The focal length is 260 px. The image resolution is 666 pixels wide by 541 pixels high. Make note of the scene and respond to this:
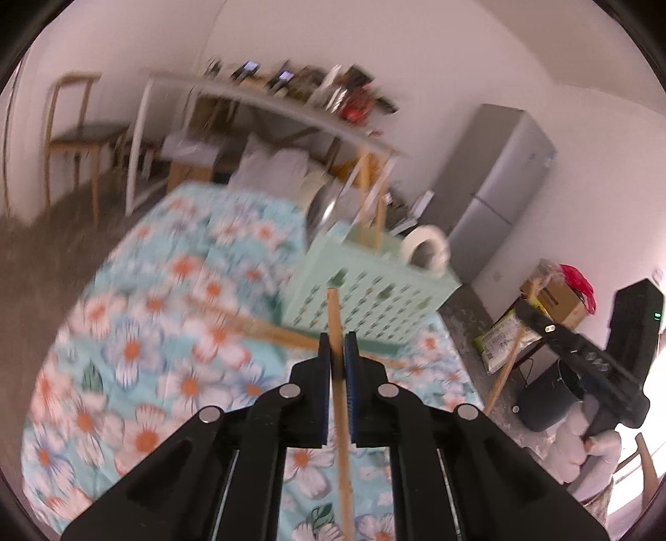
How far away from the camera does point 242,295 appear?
0.28 m

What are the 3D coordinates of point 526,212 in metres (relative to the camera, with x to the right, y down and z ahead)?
(1.722, -0.608, 1.747)

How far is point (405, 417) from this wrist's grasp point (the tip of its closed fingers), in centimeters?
7.1

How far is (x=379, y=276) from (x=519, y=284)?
2.10 m

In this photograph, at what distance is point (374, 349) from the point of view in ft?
1.07

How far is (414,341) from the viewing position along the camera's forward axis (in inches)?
14.88

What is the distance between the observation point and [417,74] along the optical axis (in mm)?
1532

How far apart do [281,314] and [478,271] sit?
232.3 cm

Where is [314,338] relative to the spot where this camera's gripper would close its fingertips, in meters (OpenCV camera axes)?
(-0.022, 0.033, 0.165)

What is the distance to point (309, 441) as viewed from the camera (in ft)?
0.20

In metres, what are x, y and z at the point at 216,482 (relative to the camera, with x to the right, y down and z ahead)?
(-0.030, 0.052, 0.045)

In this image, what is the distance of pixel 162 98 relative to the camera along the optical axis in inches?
49.00

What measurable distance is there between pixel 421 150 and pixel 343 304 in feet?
7.23

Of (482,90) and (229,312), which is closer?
(229,312)

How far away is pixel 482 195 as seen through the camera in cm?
163.8

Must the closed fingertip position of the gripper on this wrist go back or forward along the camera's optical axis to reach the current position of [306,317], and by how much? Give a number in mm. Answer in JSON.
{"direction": "forward", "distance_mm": 143}

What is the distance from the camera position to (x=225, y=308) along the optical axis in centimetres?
25.8

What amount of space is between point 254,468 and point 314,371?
0.05 meters

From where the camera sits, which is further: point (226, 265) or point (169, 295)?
point (226, 265)

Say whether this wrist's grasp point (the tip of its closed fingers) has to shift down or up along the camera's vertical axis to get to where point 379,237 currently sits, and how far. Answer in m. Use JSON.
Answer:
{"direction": "up", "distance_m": 0.082}

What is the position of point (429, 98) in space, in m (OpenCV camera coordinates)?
(0.824, -1.548, 1.667)

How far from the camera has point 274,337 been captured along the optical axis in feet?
0.89

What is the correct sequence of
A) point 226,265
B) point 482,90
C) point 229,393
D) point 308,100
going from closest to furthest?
point 229,393 < point 226,265 < point 308,100 < point 482,90

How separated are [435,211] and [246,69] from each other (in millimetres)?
1808

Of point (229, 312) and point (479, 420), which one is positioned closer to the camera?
point (479, 420)

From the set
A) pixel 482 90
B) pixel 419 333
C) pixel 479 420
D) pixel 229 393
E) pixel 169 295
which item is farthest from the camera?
pixel 482 90

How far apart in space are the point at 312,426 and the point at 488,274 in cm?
247.6
